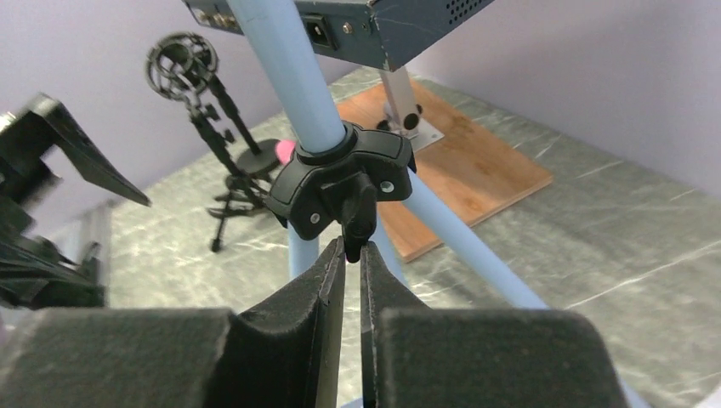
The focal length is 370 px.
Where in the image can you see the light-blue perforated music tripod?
(290, 76)

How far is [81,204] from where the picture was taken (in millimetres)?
785

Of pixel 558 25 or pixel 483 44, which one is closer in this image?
pixel 558 25

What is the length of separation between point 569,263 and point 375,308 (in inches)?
15.27

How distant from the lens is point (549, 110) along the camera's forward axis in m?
0.545

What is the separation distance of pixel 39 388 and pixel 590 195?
520mm

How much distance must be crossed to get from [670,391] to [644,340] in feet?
0.139

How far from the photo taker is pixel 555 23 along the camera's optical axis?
463 millimetres

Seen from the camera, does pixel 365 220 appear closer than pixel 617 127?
Yes

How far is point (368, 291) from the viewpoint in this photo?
0.299ft

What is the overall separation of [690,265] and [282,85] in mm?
431

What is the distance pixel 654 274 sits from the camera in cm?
36.3

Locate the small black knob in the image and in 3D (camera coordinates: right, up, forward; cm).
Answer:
(359, 208), at (-0.3, -0.2, 13.8)

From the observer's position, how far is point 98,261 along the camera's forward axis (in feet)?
2.139

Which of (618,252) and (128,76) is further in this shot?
(128,76)

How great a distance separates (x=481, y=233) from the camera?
0.460 meters

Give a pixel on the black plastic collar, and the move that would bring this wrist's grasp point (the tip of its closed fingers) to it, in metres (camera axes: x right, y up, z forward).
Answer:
(336, 182), offset (-0.006, 0.026, -0.008)

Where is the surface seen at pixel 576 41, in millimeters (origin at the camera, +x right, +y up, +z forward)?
(258, 199, 452)

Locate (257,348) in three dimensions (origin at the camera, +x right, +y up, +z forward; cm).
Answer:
(-1.1, -1.4, 3.6)

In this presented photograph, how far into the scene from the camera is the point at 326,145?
141 mm
